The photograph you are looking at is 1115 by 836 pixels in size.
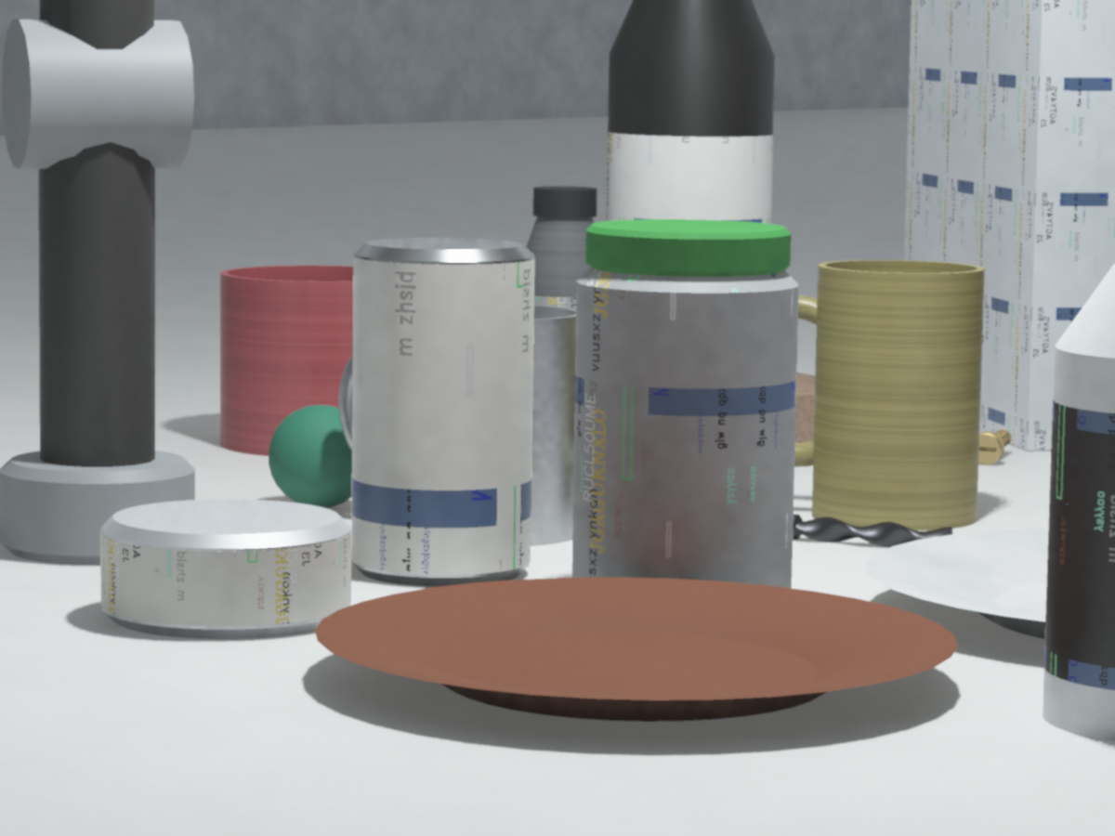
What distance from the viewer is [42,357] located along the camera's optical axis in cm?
126.6

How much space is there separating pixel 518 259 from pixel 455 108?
4.25 meters

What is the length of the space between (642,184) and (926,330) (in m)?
0.21

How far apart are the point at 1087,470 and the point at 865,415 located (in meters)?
0.38

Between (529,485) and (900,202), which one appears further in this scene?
(900,202)

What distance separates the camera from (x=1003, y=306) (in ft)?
5.34

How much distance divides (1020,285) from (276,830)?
816 millimetres

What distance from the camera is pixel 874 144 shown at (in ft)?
15.85

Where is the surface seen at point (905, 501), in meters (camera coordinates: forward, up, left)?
(1.356, -0.034, -0.140)

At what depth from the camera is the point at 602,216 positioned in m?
3.21

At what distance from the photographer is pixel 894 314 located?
4.418 ft

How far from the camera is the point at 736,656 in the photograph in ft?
3.53

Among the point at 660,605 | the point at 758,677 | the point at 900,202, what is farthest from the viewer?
the point at 900,202

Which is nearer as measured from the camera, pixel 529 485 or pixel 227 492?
pixel 529 485

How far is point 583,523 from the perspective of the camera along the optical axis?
117.5cm

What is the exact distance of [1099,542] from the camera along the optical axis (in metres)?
0.98

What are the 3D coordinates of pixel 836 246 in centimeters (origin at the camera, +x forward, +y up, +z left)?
(287.4, 14.6, -23.8)

